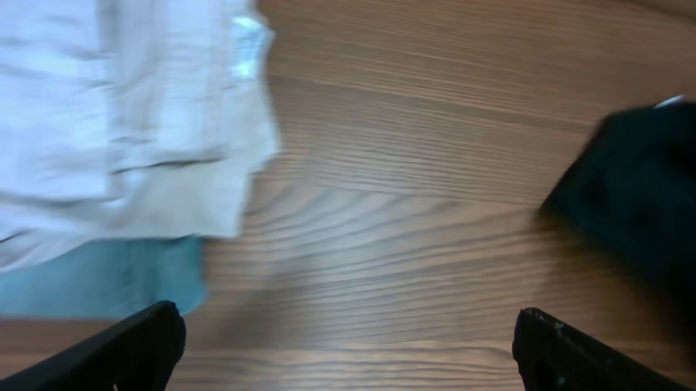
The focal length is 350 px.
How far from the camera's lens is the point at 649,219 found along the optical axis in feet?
1.055

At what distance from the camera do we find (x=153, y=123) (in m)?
0.207

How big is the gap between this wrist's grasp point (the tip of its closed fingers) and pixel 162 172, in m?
0.169

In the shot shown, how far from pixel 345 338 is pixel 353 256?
0.063 meters

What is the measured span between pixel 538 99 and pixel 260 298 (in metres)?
0.325

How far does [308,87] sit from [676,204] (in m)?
0.349

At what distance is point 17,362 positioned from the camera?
0.219 meters

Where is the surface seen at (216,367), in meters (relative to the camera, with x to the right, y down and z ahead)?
(-0.093, 0.121, 0.246)

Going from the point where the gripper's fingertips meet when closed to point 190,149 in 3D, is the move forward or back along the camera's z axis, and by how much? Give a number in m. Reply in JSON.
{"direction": "forward", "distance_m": 0.114}

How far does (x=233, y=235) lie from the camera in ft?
0.761

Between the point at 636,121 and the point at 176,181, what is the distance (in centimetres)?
42.8

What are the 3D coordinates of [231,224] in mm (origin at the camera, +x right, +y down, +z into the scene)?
(-77, 18, 231)

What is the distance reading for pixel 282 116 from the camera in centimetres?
28.6

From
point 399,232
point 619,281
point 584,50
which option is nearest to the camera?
point 399,232

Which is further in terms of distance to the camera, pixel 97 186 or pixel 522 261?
pixel 522 261

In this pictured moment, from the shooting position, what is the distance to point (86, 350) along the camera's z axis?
0.212 feet

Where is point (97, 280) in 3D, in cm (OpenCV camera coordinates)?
(-14.7, 4.9, 20.4)

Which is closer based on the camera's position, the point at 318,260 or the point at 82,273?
the point at 82,273

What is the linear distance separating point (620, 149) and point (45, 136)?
0.457 m

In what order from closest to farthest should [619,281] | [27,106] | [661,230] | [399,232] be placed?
[27,106] → [399,232] → [661,230] → [619,281]

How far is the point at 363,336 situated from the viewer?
0.904ft

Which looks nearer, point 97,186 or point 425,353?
point 97,186

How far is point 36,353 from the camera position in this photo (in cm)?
22.2

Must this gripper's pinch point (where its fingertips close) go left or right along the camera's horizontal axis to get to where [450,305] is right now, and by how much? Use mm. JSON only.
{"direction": "right", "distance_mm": 87}

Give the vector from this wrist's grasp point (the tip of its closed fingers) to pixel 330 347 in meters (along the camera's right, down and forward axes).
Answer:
(-0.014, 0.081, 0.173)

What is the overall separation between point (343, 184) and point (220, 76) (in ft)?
0.400

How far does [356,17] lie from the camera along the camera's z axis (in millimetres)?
317
